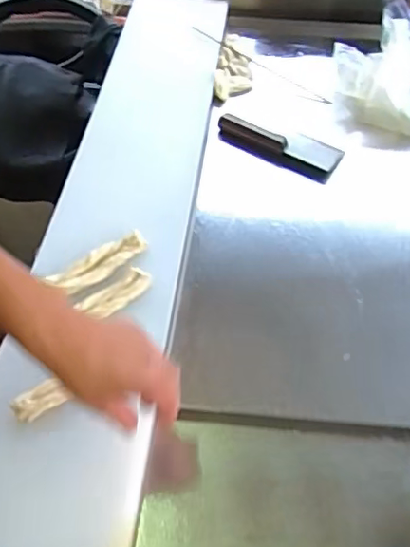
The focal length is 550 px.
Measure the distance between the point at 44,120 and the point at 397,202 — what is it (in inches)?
25.45

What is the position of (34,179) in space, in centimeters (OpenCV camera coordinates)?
(-30.4, -17.0, 100.4)

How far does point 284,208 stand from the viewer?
0.954 metres

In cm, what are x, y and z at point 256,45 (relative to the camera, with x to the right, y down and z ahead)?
(10.5, -45.8, 109.7)

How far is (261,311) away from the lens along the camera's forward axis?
0.670m

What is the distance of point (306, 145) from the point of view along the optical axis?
2.808ft

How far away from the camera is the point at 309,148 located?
2.798ft

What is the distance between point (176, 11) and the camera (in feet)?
3.468

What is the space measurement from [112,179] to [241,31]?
40.3cm

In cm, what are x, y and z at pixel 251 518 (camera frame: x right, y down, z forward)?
(4.6, 23.3, 52.6)

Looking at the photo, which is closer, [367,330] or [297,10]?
[367,330]

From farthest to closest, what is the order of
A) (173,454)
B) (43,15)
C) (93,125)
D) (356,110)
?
(43,15) → (93,125) → (356,110) → (173,454)

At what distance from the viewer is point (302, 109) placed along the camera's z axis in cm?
93.7

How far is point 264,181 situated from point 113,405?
0.571 meters

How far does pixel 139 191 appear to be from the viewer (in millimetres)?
993

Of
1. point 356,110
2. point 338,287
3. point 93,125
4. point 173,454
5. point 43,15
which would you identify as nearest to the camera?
point 173,454

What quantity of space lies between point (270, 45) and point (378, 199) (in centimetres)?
41.7

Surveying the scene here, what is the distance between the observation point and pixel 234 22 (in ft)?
3.570

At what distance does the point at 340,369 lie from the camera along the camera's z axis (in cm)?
60.7

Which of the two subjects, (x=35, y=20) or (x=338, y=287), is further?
(x=35, y=20)

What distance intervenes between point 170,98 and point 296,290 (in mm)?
478

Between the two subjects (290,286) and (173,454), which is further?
(290,286)

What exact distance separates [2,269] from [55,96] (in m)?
0.714
